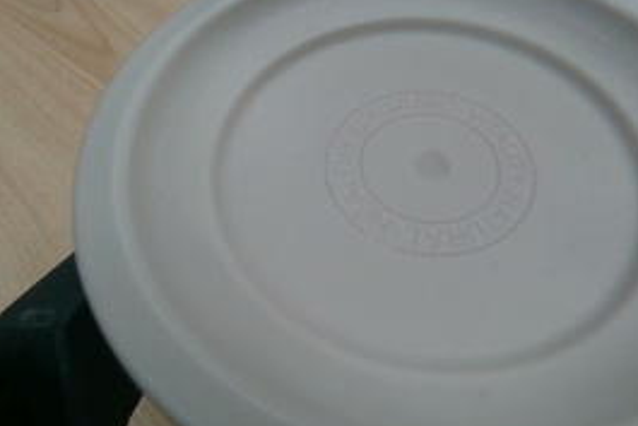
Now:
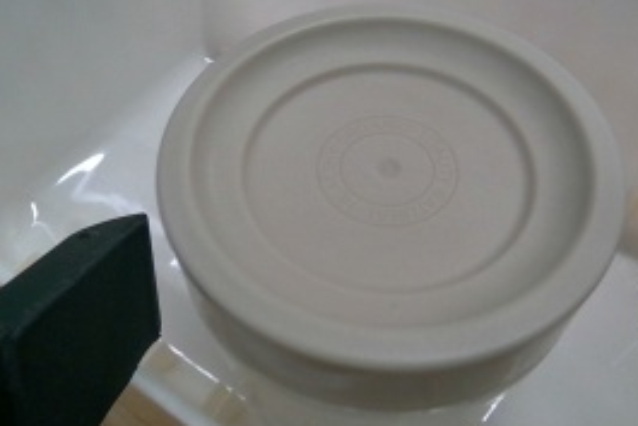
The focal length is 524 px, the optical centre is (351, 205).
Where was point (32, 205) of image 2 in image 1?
out of view
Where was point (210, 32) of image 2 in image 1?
out of view
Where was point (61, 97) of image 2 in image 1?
out of view
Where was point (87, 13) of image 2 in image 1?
out of view
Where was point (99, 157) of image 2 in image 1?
out of view
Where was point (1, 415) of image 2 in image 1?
on the gripper
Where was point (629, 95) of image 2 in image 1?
out of view
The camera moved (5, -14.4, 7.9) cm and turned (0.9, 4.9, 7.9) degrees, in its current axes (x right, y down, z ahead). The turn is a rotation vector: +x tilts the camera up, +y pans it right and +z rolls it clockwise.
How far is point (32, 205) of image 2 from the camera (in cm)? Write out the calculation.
In image 1: out of view, so can't triangulate
Depth ≈ 18.6 cm
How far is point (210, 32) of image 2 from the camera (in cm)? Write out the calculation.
In image 1: out of view, so can't triangulate
Depth ≈ 22.3 cm
